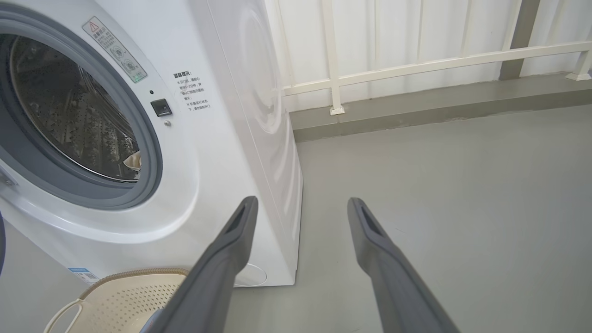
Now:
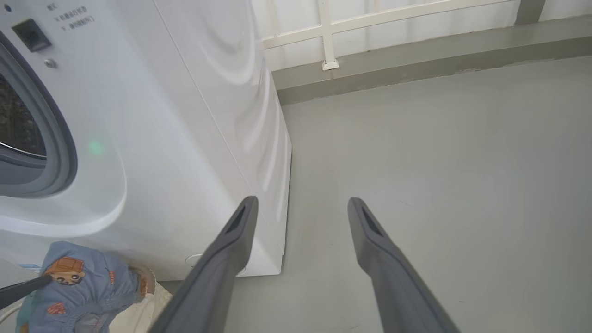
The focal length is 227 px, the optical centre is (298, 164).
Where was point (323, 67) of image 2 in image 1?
[331, 112]
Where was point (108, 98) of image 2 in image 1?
[203, 147]
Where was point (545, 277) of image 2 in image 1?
[513, 293]
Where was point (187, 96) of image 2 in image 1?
[248, 146]
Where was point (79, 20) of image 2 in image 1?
[200, 105]
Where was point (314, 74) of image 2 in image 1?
[323, 119]
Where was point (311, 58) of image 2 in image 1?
[320, 102]
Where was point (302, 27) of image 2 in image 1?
[315, 79]
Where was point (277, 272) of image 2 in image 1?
[292, 283]
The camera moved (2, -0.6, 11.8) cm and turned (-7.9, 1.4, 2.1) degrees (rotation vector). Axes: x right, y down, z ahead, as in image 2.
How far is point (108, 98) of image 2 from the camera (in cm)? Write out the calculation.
In image 1: (203, 147)
Lens distortion: too large to triangulate
Depth ≈ 18.3 cm
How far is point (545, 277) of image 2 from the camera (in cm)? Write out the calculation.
In image 1: (513, 293)
Lens distortion: too large to triangulate
Depth ≈ 33.2 cm
